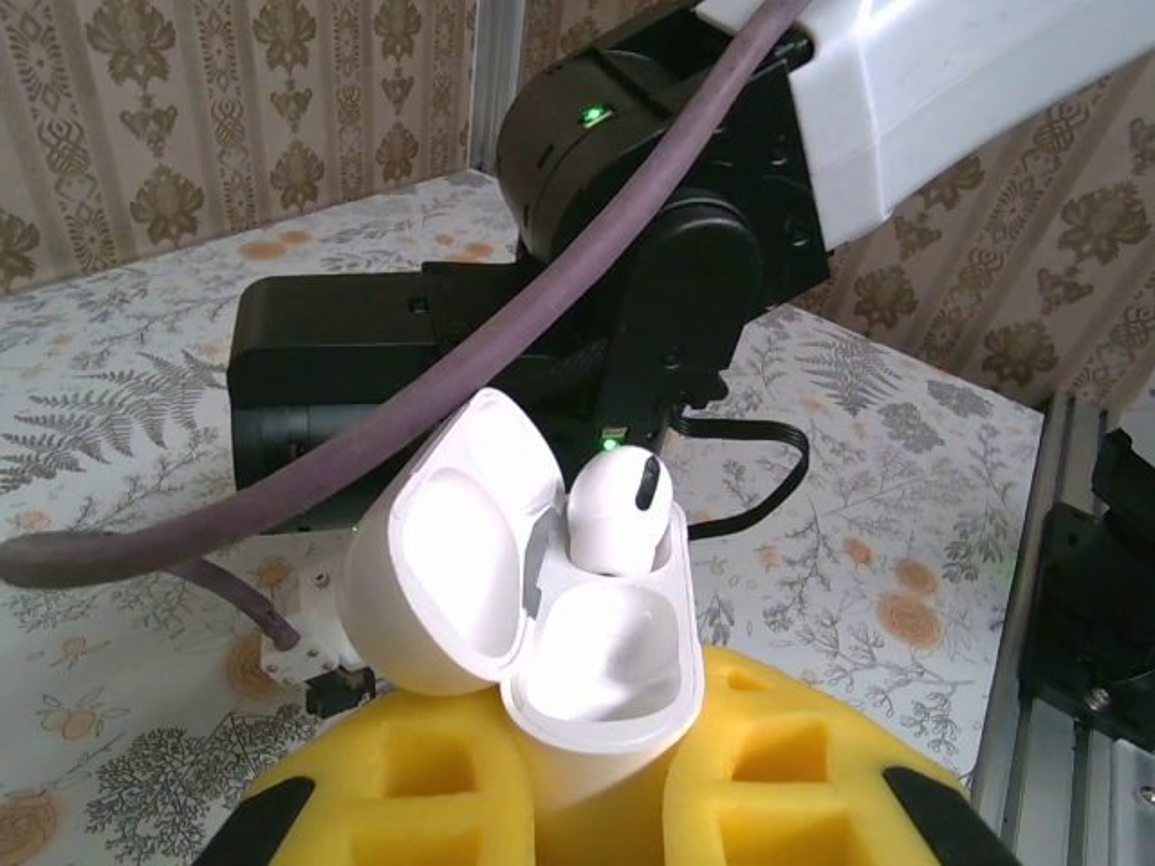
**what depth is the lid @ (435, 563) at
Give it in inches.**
about 2.8 inches

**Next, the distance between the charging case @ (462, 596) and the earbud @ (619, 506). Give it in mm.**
about 30 millimeters

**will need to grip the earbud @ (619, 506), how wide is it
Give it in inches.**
about 0.6 inches

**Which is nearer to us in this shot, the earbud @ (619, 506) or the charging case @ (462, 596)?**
the charging case

